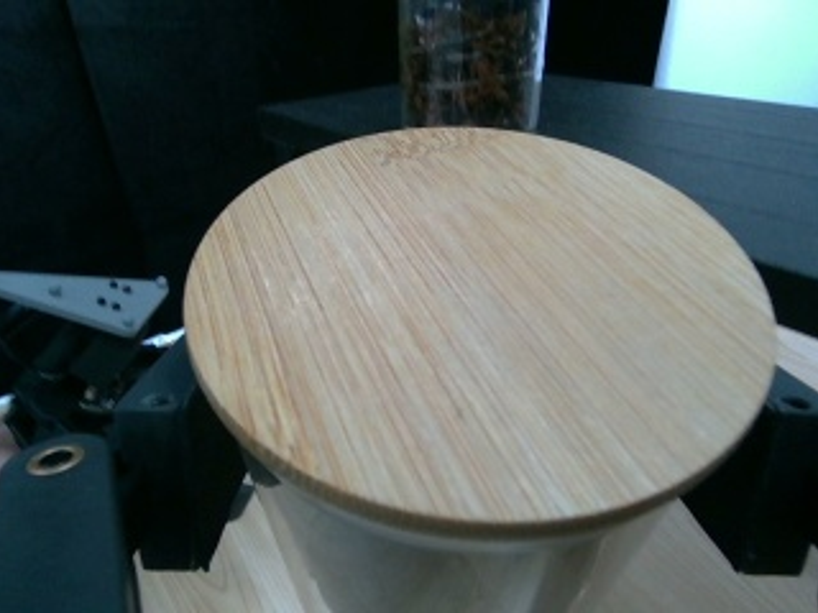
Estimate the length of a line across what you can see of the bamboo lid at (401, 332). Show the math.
Physical size ≈ 7.1 cm
Opposite edges: (187, 332), (773, 332)
Size in pixels = 773 - 187 = 586 px
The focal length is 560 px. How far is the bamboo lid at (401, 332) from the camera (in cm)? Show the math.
Distance = focal length * physical size / size in pixels = 560 * 7.1 / 586 = 6.8 cm
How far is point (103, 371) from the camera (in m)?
0.278
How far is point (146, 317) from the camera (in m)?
0.284
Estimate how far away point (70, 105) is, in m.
0.997
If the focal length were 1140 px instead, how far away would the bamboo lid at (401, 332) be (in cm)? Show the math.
Distance = focal length * physical size / size in pixels = 1140 * 7.1 / 586 = 13.8 cm
